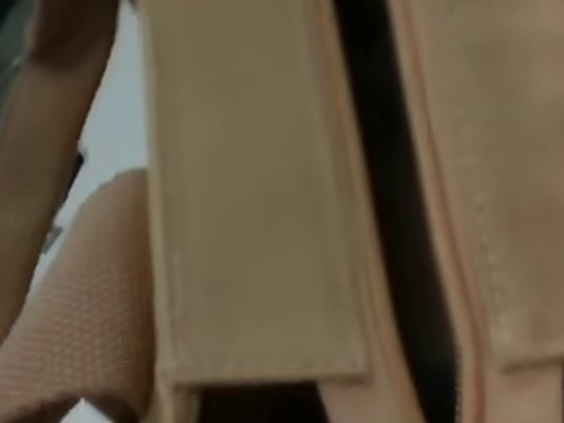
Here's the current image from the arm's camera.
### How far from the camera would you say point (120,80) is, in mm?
Somewhere near 896 mm.

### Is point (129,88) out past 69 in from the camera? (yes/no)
no

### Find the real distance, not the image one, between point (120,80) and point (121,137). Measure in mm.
The distance is about 44 mm.

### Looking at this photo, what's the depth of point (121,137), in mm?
The depth is 895 mm.

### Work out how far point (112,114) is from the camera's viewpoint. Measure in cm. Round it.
It's 89 cm away.

